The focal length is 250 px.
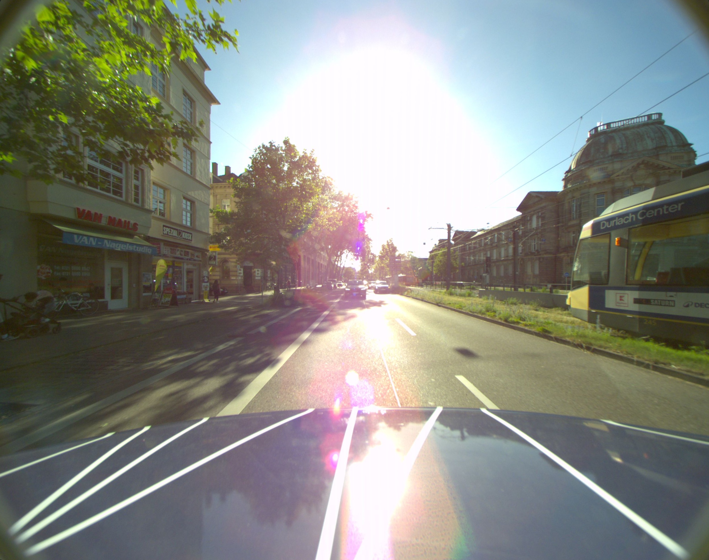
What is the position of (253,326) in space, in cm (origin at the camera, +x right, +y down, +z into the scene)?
(-409, 171, 990)

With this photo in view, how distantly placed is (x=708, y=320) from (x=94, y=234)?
17.6 metres

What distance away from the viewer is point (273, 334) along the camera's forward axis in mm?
8328

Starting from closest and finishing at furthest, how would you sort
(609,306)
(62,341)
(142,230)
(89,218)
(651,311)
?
(651,311)
(609,306)
(62,341)
(89,218)
(142,230)

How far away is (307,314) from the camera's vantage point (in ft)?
42.5

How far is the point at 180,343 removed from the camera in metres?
7.03

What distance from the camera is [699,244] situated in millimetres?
4248

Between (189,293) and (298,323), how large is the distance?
38.2 feet

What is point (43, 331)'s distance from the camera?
6.67 m

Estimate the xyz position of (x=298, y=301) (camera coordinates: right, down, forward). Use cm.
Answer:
(-375, 120, 1613)

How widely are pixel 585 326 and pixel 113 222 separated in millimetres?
17773

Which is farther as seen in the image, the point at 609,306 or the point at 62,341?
the point at 62,341

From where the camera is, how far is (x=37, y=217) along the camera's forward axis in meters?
8.40

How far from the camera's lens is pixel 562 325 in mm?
7317

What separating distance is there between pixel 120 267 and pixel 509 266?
68.7m

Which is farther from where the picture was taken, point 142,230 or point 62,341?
point 142,230

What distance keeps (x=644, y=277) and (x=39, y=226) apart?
17431 mm

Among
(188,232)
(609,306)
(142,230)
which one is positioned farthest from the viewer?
(188,232)

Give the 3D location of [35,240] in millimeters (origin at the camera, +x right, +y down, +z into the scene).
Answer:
(-11052, -1444, 8592)

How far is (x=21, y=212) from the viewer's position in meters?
8.17

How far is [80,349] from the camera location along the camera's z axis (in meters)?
6.07

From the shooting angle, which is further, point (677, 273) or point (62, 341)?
point (62, 341)

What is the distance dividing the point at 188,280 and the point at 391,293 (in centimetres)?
1827
